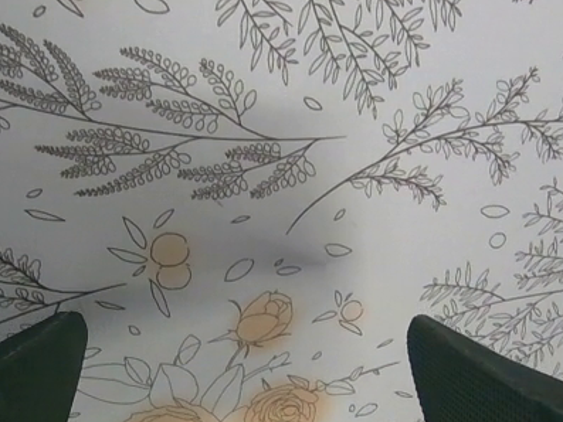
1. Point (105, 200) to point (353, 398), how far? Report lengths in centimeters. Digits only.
11.2
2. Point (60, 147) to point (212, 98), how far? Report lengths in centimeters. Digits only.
3.9
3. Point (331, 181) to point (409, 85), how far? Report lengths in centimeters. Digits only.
3.4
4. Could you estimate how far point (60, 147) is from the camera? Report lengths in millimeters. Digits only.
131
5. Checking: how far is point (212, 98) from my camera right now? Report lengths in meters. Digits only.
0.140
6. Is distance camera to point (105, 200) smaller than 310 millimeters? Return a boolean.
true
